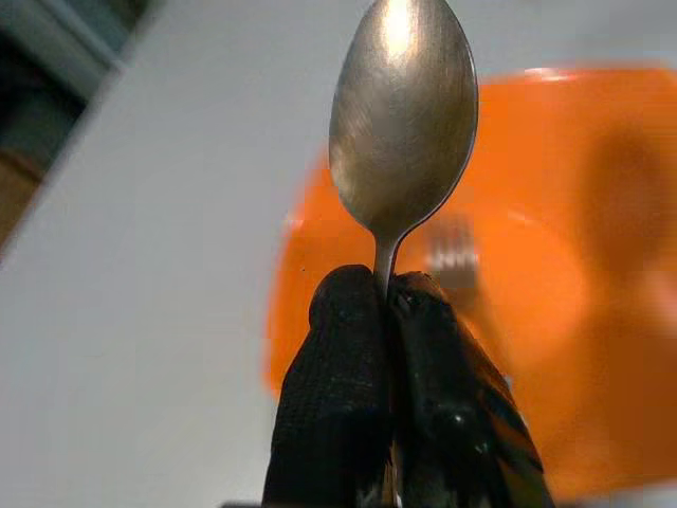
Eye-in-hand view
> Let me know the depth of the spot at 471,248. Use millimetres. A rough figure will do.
227 millimetres
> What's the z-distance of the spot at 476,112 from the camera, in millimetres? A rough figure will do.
102 millimetres
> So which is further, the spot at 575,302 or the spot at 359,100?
the spot at 575,302
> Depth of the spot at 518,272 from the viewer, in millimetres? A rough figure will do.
216 millimetres
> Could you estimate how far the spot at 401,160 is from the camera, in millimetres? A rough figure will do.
104 millimetres
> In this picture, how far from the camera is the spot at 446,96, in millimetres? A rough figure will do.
100 millimetres
